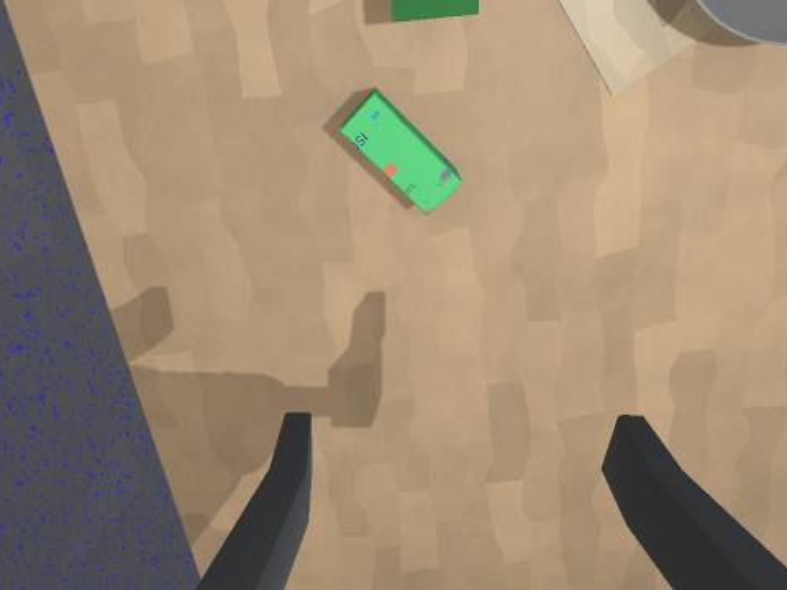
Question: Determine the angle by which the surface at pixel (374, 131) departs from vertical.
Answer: 90°

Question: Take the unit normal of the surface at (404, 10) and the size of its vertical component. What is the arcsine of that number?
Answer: 90°

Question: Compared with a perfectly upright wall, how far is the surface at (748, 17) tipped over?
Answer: 36°

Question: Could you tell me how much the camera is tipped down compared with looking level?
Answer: 66°

